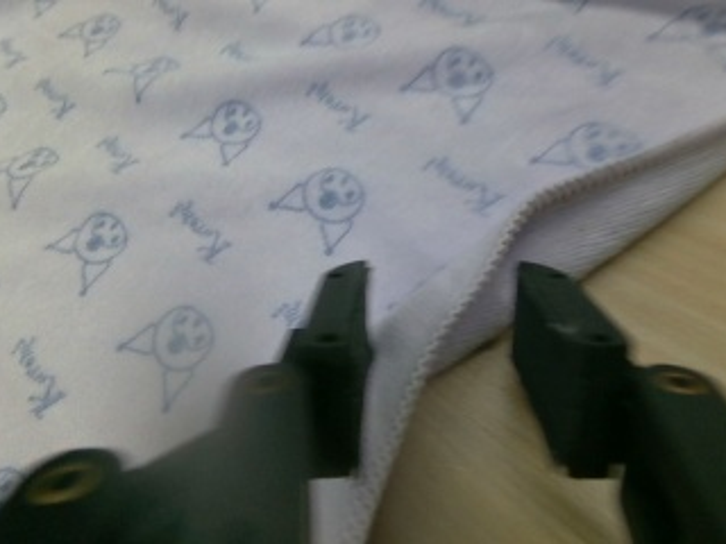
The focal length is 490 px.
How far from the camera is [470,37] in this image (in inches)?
6.62

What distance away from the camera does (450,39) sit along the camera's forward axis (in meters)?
0.17

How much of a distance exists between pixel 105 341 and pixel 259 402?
10.8 cm

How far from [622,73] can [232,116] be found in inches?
5.22

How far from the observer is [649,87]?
0.13 metres

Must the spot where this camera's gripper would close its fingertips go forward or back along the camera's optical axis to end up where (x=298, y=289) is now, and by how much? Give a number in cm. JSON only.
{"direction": "forward", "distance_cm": 2.7}

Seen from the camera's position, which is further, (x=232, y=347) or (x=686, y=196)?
(x=232, y=347)

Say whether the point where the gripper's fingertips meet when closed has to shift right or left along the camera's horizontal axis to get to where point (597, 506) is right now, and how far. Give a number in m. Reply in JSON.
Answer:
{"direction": "right", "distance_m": 0.035}

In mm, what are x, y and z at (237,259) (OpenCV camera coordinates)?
(-38, -4, 154)

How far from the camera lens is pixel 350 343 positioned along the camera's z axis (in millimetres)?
75

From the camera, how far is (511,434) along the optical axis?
0.385 ft

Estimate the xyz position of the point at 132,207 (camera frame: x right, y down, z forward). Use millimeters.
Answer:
(-80, -23, 178)

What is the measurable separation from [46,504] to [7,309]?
0.15 metres

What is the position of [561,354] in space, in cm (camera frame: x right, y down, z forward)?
(3.0, 1.2, 7.2)

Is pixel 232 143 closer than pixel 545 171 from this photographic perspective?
No

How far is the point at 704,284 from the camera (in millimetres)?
118

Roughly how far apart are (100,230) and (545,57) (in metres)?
0.16

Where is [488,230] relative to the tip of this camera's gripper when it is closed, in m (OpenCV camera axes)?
(0.014, -0.017, 0.009)

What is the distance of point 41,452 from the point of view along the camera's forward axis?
12.9 cm

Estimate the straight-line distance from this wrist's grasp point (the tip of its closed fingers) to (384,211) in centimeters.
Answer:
4.1

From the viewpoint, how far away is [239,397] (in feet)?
0.22

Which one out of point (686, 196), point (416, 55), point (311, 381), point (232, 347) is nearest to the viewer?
point (311, 381)

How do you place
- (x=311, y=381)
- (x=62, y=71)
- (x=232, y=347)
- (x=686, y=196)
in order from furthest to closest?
(x=62, y=71)
(x=232, y=347)
(x=686, y=196)
(x=311, y=381)

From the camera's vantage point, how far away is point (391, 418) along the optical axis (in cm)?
9.5

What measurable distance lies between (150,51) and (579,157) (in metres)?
0.18

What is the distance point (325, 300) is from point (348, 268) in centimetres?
1.2

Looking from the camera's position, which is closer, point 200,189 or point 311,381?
point 311,381
